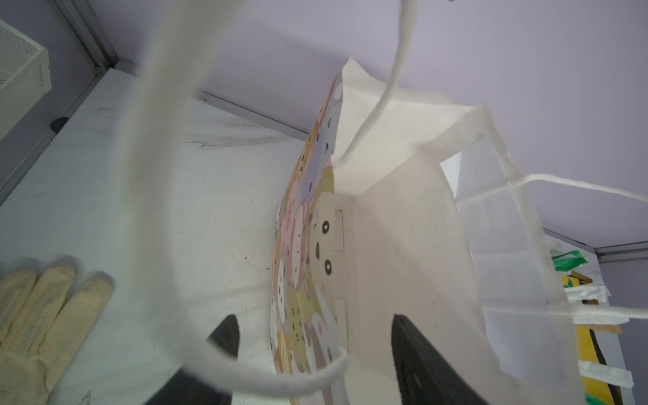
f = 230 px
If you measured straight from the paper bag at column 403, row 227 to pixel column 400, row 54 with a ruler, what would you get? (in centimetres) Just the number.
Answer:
20.7
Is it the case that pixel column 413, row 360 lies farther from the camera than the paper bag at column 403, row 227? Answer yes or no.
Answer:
no
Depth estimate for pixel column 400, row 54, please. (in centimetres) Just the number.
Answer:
29.1
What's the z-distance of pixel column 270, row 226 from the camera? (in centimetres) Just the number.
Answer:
36.3
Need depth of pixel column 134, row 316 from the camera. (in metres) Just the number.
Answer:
0.281
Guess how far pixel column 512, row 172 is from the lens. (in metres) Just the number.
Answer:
0.154
